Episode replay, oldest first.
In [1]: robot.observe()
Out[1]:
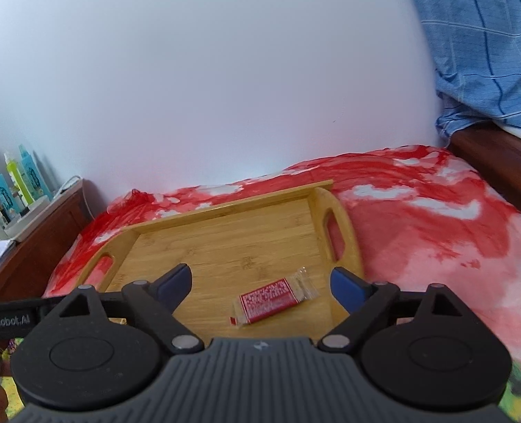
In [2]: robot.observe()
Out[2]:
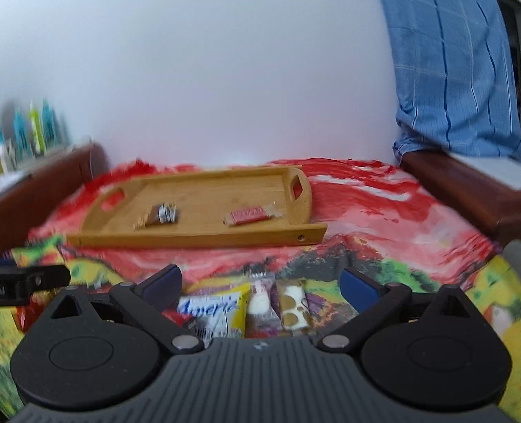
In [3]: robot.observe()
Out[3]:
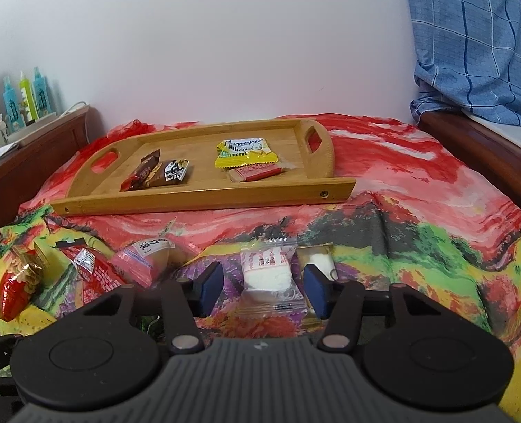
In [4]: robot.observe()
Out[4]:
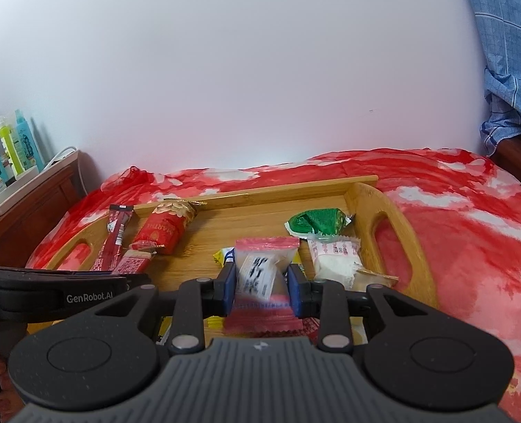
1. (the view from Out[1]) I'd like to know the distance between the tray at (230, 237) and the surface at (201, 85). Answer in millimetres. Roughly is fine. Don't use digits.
three hundred fifty-one millimetres
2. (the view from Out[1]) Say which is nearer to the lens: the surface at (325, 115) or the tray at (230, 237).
the tray at (230, 237)
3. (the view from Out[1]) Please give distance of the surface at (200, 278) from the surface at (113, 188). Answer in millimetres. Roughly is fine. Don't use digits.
five hundred twenty-eight millimetres
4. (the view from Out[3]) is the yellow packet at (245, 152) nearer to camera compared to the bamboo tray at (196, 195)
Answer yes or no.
no
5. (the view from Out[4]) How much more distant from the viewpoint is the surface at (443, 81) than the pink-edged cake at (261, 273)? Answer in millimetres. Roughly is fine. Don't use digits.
two hundred twelve millimetres
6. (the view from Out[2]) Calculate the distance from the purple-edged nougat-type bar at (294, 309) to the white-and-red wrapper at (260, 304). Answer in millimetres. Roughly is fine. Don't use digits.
thirty-one millimetres
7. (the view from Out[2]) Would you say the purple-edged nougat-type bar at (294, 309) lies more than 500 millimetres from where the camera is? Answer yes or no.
no
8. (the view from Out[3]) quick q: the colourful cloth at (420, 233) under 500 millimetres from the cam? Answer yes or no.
yes
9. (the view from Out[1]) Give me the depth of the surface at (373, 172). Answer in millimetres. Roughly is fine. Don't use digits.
four hundred twenty-five millimetres
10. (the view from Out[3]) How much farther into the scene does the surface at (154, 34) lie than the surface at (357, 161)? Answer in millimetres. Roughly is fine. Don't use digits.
one hundred ninety-four millimetres
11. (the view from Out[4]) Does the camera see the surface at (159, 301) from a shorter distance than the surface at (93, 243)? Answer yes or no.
yes
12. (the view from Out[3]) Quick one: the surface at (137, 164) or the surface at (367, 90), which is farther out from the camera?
the surface at (367, 90)
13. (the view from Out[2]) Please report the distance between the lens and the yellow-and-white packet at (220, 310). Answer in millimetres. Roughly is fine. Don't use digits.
two hundred three millimetres
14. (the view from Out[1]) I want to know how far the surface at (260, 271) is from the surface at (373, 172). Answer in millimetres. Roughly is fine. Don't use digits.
two hundred eighty-three millimetres
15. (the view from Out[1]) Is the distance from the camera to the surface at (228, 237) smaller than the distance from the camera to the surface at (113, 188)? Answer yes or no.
yes
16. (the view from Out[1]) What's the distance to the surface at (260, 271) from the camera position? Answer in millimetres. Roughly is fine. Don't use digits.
two hundred seventy-seven millimetres
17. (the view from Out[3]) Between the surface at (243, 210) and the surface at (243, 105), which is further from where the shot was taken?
the surface at (243, 105)
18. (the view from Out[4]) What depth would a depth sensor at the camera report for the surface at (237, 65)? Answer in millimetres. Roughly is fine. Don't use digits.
four hundred fifteen millimetres
